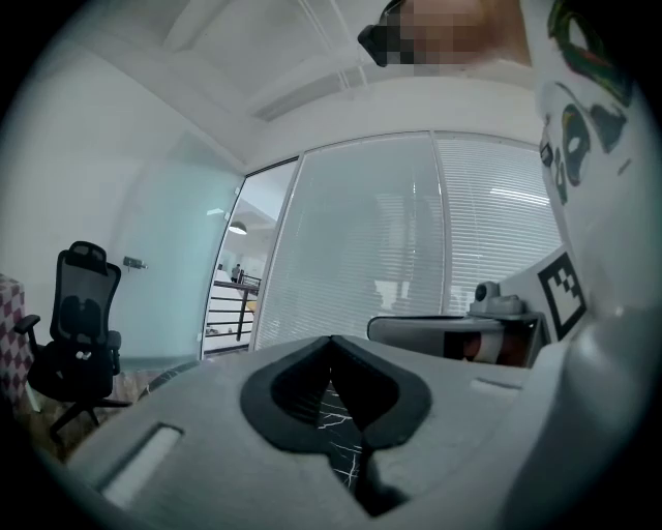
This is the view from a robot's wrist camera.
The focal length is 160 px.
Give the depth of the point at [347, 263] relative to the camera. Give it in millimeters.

894

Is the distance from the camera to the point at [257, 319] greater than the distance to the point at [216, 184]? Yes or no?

No.

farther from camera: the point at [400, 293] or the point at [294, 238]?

point at [294, 238]

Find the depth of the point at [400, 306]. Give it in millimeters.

723

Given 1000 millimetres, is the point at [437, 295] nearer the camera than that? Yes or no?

Yes.

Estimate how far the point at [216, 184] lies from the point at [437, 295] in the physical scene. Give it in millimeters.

2196

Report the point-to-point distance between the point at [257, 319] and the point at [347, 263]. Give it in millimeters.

761

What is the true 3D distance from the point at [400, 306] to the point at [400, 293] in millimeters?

67

